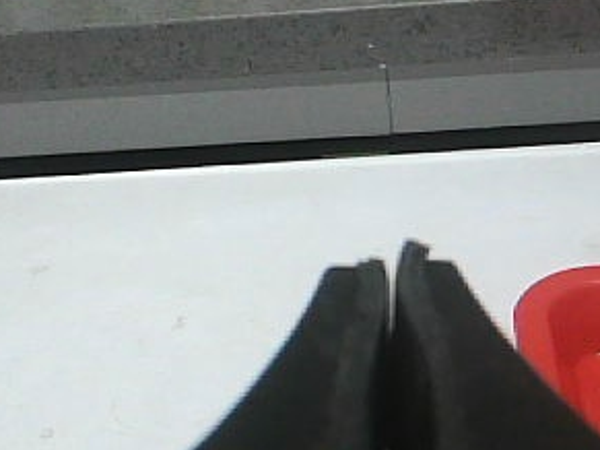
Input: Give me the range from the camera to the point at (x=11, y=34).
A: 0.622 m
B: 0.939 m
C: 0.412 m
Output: A: 0.622 m
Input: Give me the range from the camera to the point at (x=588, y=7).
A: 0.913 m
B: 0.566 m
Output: B: 0.566 m
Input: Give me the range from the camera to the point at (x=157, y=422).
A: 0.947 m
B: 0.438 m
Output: B: 0.438 m
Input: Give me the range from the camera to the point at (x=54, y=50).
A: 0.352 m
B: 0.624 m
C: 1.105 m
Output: B: 0.624 m
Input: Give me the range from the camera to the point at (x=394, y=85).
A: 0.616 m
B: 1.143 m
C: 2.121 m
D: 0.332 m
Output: A: 0.616 m
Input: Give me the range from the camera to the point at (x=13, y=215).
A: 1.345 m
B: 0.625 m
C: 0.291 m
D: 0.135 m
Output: B: 0.625 m
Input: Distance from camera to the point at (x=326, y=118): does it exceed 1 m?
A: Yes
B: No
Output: B: No
